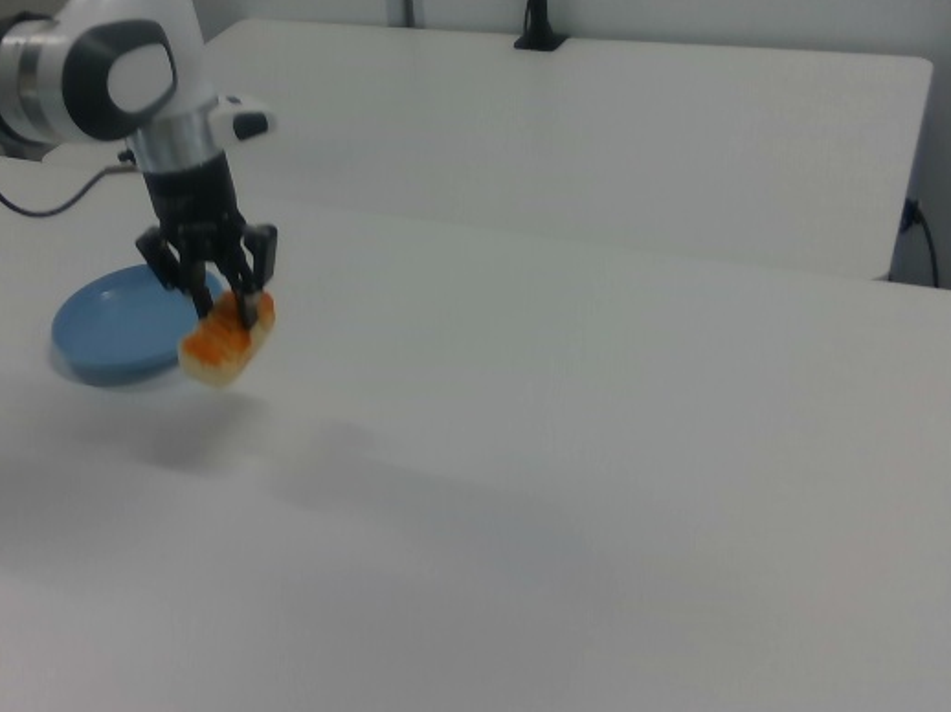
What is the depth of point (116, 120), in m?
0.847
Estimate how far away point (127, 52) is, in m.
0.840
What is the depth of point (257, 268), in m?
1.008
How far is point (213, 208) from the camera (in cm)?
97.8
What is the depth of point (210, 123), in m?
0.945
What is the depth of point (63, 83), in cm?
82.0
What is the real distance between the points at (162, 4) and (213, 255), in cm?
23.4
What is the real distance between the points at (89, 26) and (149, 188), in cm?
18.1
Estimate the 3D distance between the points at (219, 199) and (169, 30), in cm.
15.7
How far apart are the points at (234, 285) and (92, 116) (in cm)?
24.5
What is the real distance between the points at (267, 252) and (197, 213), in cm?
7.3
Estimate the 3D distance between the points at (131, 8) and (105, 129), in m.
0.100
